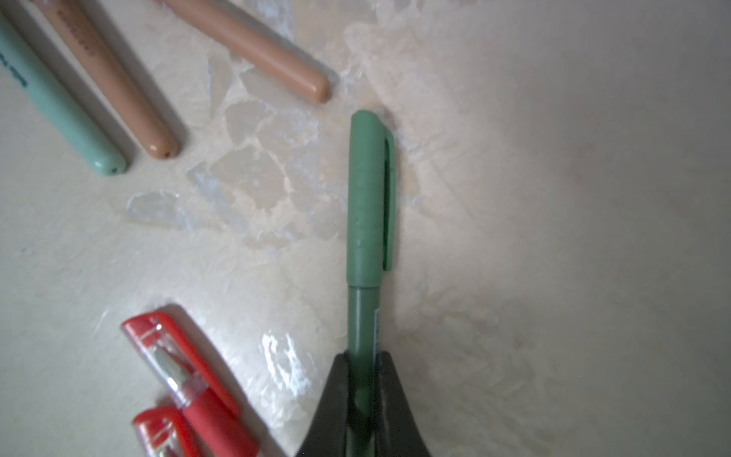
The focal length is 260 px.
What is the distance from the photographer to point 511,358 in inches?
3.87

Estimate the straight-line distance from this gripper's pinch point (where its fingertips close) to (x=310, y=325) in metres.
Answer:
0.02

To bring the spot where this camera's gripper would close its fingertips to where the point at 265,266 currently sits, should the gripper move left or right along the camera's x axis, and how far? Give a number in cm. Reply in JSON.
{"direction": "left", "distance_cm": 3.6}

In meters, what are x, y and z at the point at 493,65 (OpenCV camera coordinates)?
(0.053, -0.060, 0.103)

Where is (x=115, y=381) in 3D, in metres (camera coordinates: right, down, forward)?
(-0.095, 0.057, 0.100)

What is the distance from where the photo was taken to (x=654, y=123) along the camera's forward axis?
0.10 m

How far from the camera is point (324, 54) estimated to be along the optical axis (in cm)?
10.4

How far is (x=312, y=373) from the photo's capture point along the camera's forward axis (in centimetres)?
9.9

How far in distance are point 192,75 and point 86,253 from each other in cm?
7.8

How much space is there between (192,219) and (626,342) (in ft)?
0.57

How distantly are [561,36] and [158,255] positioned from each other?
0.591 feet

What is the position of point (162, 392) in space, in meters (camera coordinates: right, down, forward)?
(-0.077, 0.060, 0.099)

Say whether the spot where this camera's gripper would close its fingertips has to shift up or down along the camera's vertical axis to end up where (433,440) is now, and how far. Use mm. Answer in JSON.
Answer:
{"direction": "down", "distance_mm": 26}

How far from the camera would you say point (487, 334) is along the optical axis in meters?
0.10

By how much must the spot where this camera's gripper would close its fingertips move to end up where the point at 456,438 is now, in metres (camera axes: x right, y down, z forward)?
(0.037, 0.025, 0.003)

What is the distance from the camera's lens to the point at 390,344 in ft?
0.33

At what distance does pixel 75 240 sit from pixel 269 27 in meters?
0.11

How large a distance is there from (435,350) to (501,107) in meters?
0.09

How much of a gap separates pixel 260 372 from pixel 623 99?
0.571 feet

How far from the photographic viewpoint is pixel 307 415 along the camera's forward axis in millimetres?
98

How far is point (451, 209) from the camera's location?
0.10 metres

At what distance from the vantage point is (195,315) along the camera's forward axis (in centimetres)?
10.0
